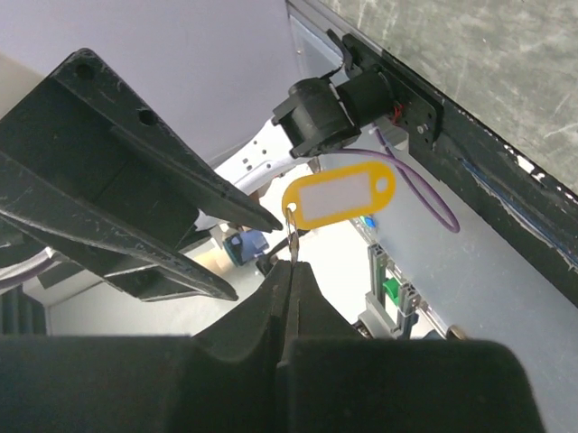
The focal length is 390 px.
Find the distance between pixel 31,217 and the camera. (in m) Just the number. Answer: 0.165
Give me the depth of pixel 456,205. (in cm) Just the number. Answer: 50.1
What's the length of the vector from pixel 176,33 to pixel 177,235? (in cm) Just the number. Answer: 52.1
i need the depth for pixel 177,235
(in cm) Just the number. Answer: 22.3
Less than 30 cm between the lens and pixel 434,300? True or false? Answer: false
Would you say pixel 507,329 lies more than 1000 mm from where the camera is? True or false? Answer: false
